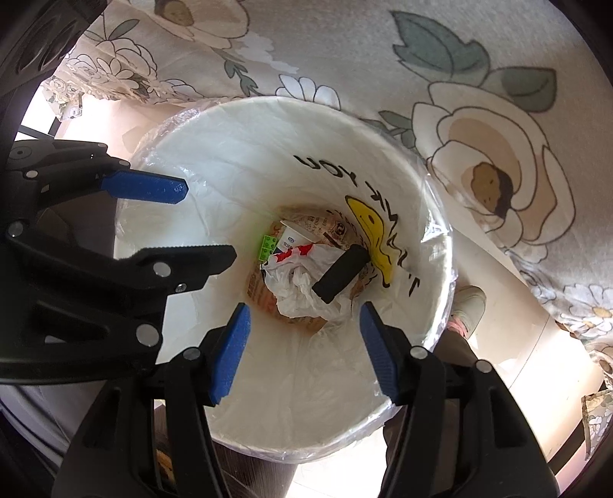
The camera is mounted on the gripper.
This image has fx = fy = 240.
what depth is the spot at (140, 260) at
About 2.7 inches

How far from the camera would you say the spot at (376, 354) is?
About 3.6 inches

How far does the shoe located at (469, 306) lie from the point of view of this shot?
About 11.9 inches

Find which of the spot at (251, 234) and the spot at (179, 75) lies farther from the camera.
The spot at (251, 234)

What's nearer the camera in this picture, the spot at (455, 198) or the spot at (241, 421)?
The spot at (455, 198)

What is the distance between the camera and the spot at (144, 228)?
About 6.5 inches

